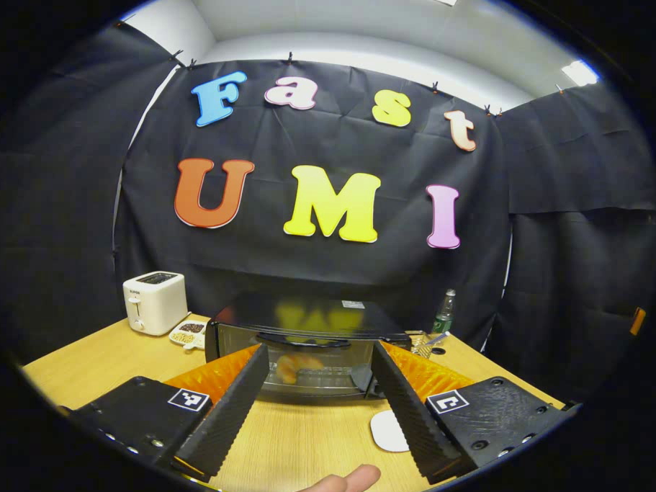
Could you estimate how far the surface at x=488, y=336 is from the camera? Answer: I'd estimate 0.809 metres.
I'd like the distance from the camera to the surface at x=324, y=400. Answer: Approximately 0.305 metres.
What's the camera's distance to the surface at x=277, y=316? Answer: Approximately 0.346 metres.
Distance to the surface at x=423, y=182 exceeds distance to the surface at x=314, y=414 by how much? Answer: 0.538 metres behind.
I'd like the distance from the camera to the surface at x=349, y=110. Answer: I'd say 0.792 metres.
Work out how far the surface at x=285, y=303 is from the camera's viewpoint. Answer: Depth: 0.427 metres.
